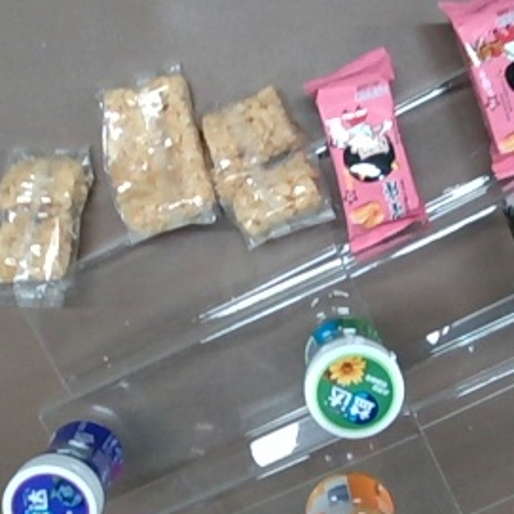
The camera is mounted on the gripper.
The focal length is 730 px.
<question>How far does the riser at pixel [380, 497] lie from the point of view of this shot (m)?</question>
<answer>0.416 meters</answer>
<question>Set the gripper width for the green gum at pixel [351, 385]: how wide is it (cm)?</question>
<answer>5.4 centimeters</answer>
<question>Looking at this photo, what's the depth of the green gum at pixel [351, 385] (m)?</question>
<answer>0.404 meters</answer>
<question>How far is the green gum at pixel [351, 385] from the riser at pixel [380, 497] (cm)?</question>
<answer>6.9 centimeters</answer>
